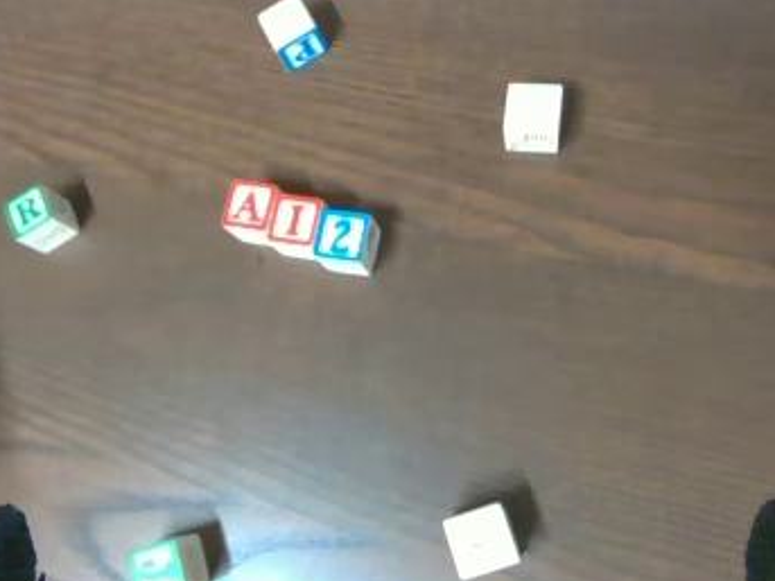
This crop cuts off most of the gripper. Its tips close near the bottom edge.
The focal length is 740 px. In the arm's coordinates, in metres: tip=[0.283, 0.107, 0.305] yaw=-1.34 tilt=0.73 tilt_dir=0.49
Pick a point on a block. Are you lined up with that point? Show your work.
Block: pixel (480, 530)
Going straight down, the gripper lands at: (515, 515)
Error right in the picture ≈ -0.015 m
Error up in the picture ≈ -0.007 m
Picture right, in the arm's axes = (cos(yaw), sin(yaw)) = (cos(-1.34), sin(-1.34)) = (0.229, -0.973)
Picture up, in the arm's axes = (-sin(yaw), cos(yaw)) = (0.973, 0.229)
Move = error right * picture right + error up * picture up = -0.015 * (0.229, -0.973) + (-0.007) * (0.973, 0.229) = (-0.010, 0.013) m
Target = tip + move = (0.283, 0.107) + (-0.010, 0.013) = (0.273, 0.120) m
Length of the move = sqrt((-0.010)^2 + 0.013^2) = 0.016 m
Lined up (within 0.02 m)? 0.016 < 0.02, so yes
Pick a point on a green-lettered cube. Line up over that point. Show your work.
Green-lettered cube: pixel (168, 566)
Going straight down, the gripper lands at: (515, 515)
Error right in the picture ≈ -0.183 m
Error up in the picture ≈ -0.028 m
Picture right, in the arm's axes = (cos(yaw), sin(yaw)) = (cos(-1.34), sin(-1.34)) = (0.229, -0.973)
Picture up, in the arm's axes = (-sin(yaw), cos(yaw)) = (0.973, 0.229)
Move = error right * picture right + error up * picture up = -0.183 * (0.229, -0.973) + (-0.028) * (0.973, 0.229) = (-0.069, 0.172) m
Target = tip + move = (0.283, 0.107) + (-0.069, 0.172) = (0.214, 0.279) m
Length of the move = sqrt((-0.069)^2 + 0.172^2) = 0.185 m
Lined up to begin with (within 0.02 m)? 0.185 >= 0.02, so no
